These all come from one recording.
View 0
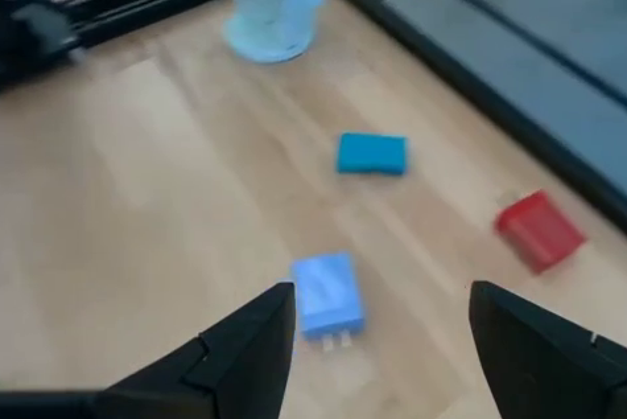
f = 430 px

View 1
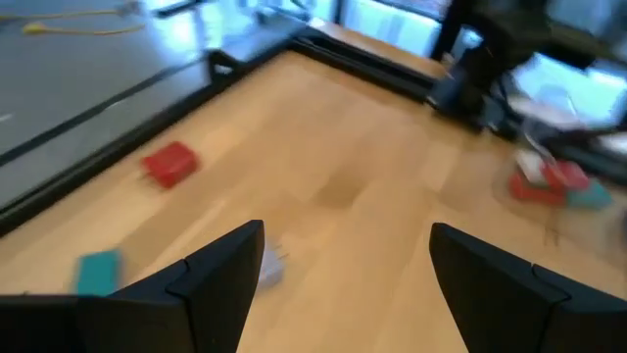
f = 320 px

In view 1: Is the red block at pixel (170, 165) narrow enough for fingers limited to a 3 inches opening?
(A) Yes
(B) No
(A)
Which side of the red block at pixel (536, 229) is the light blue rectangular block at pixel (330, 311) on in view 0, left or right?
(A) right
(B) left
(B)
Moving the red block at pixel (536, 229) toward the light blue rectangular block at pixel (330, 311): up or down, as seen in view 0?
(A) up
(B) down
(B)
